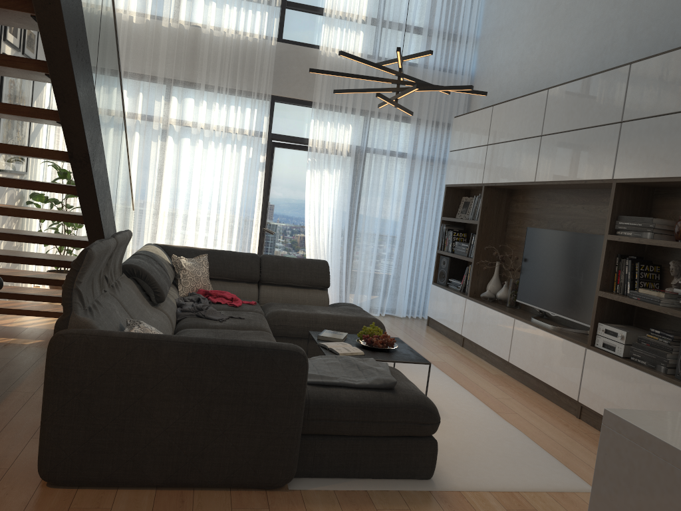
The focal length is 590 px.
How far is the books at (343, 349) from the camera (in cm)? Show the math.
Edge pixels: (318, 343), (364, 354)
Actual size ≈ 31.0 cm
Size in pixels = √((364 − 318)² + (354 − 343)²) = 47 px
Distance = focal length × actual size ÷ size in pixels = 590 × 31.0 ÷ 47 = 389.1 cm
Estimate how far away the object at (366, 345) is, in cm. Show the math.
Edge pixels: (357, 342), (398, 346)
Actual size ≈ 28.7 cm
Size in pixels = √((398 − 357)² + (346 − 342)²) = 41 px
Distance = focal length × actual size ÷ size in pixels = 590 × 28.7 ÷ 41 = 413.0 cm
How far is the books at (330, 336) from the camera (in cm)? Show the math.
Edge pixels: (318, 334), (345, 338)
Actual size ≈ 19.7 cm
Size in pixels = √((345 − 318)² + (338 − 334)²) = 27 px
Distance = focal length × actual size ÷ size in pixels = 590 × 19.7 ÷ 27 = 430.5 cm
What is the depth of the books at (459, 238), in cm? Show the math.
Edge pixels: (453, 229), (453, 252)
Actual size ≈ 26.3 cm
Size in pixels = 252 − 229 = 23 px
Distance = focal length × actual size ÷ size in pixels = 590 × 26.3 ÷ 23 = 674.7 cm
